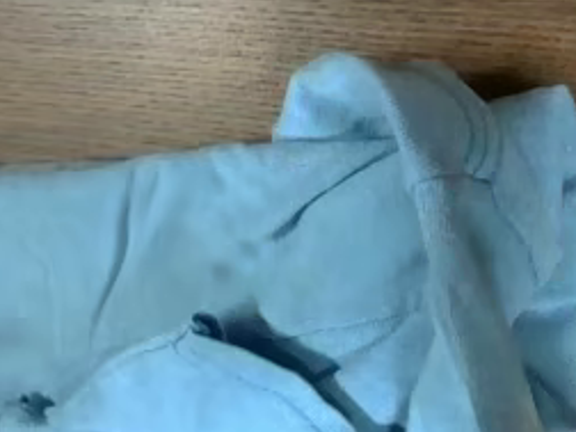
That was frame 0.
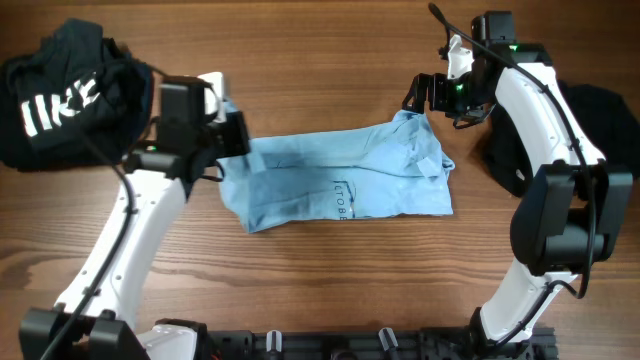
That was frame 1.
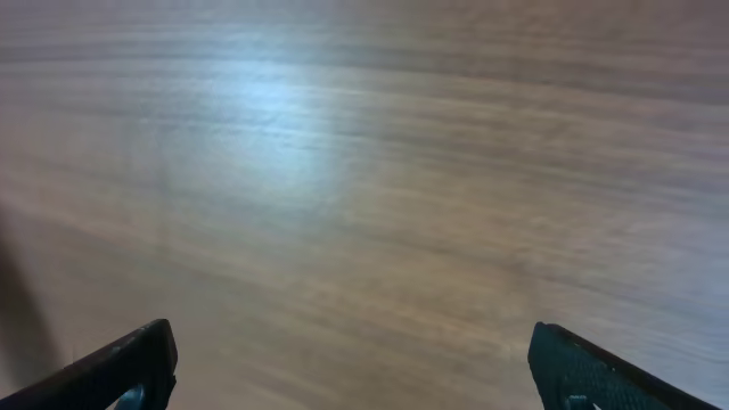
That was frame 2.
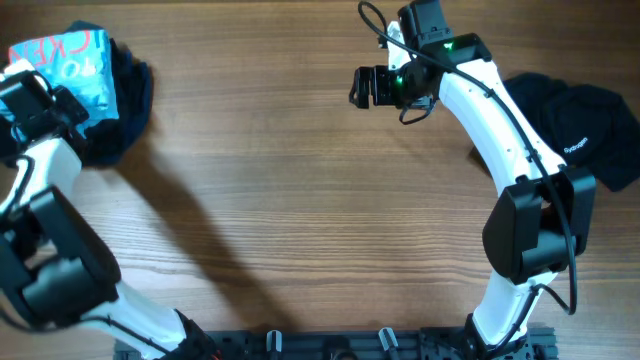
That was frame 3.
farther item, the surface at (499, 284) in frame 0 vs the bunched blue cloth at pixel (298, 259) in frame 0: bunched blue cloth at pixel (298, 259) in frame 0
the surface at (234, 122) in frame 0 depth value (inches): 8.1
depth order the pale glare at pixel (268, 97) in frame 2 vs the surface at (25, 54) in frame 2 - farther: surface at (25, 54) in frame 2
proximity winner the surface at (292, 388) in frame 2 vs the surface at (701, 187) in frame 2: surface at (701, 187) in frame 2
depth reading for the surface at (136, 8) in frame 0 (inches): 8.2
